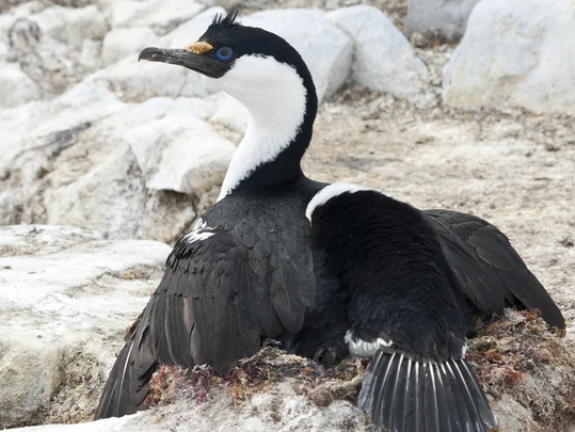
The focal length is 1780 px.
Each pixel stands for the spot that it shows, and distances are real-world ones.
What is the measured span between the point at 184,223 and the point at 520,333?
24.4ft

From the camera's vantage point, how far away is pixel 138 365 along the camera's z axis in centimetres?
784

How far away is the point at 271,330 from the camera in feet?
23.6

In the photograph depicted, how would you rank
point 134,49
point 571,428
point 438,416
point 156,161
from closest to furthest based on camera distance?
point 438,416 → point 571,428 → point 156,161 → point 134,49

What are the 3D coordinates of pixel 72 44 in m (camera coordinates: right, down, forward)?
(-2.57, -2.05, 21.22)

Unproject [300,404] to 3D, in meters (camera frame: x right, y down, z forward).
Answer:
(0.05, 0.68, 6.35)

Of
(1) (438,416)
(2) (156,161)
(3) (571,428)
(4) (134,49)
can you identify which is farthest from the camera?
(4) (134,49)

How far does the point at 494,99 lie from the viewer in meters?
17.2

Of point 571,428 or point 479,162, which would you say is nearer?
point 571,428

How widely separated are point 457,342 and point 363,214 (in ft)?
3.42

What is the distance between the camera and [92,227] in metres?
15.2

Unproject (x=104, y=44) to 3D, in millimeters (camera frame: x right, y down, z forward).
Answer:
(-2161, -2023, 20920)

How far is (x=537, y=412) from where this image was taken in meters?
7.01

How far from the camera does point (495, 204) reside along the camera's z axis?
45.2 ft

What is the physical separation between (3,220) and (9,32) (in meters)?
5.23

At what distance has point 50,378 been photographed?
9024mm

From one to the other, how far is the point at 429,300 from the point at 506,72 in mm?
10166

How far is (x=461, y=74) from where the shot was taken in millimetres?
17511

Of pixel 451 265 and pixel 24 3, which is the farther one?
pixel 24 3

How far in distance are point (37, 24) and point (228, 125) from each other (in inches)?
205

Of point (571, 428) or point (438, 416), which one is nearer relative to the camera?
point (438, 416)

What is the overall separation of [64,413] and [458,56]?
9552 mm

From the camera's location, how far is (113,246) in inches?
490
